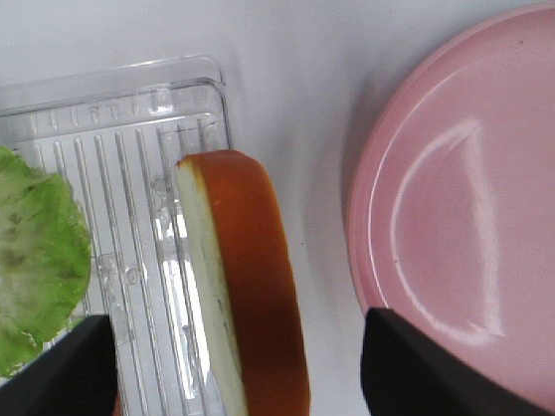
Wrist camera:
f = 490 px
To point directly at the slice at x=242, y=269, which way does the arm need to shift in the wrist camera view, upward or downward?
Up.
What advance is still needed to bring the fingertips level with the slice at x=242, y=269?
0.5 inches.
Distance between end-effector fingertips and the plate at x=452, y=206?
7.0 inches.
